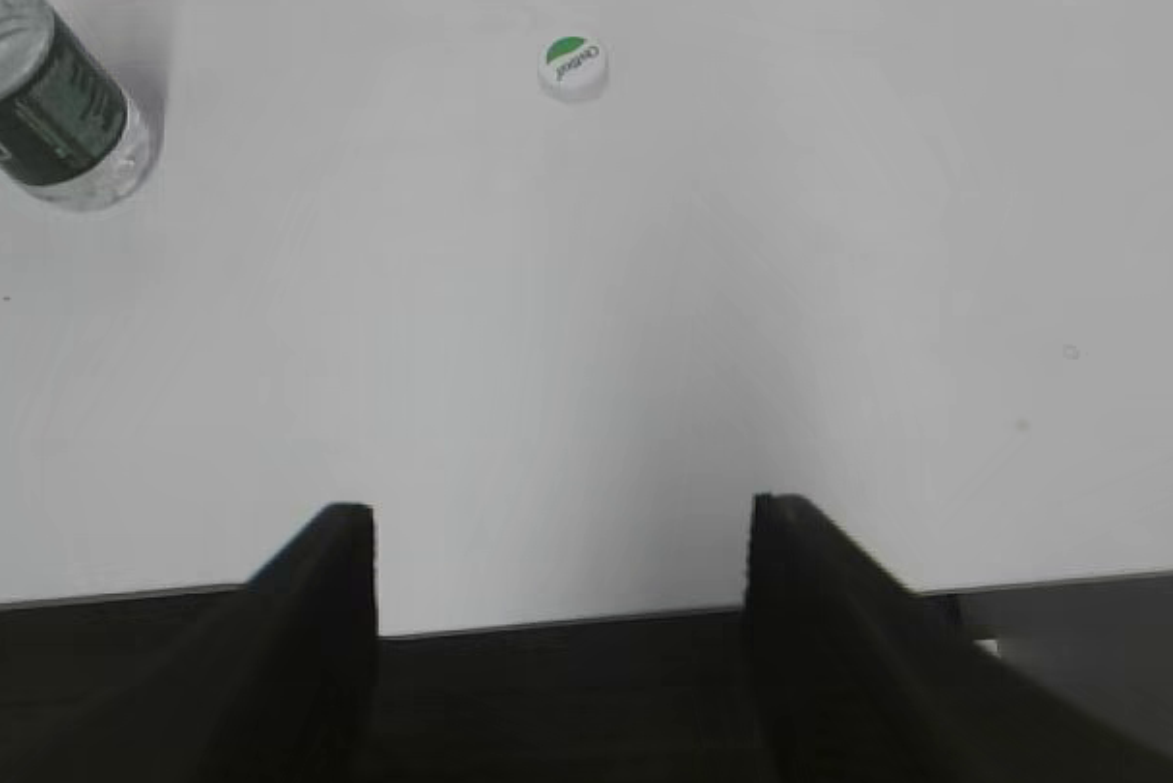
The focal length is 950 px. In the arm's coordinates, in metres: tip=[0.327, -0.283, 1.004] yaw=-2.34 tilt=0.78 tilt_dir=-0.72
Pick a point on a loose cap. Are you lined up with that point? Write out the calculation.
Loose cap: at (572, 70)
Spot straight below the gripper: (584, 669)
Error right in the picture ~ 0.001 m
Error up in the picture ~ 0.255 m
Picture right, in the arm's axes = (cos(yaw), sin(yaw)) = (cos(-2.34), sin(-2.34)) = (-0.696, -0.718)
Picture up, in the arm's axes = (-sin(yaw), cos(yaw)) = (0.718, -0.696)
Move = error right * picture right + error up * picture up = 0.001 * (-0.696, -0.718) + 0.255 * (0.718, -0.696) = (0.182, -0.178) m
New position = tip + move = (0.327, -0.283) + (0.182, -0.178) = (0.509, -0.461) m
Distance to move = sqrt(0.182**2 + (-0.178)**2) = 0.255 m
Lined up (within 0.02 m)? 0.255 >= 0.02, so no
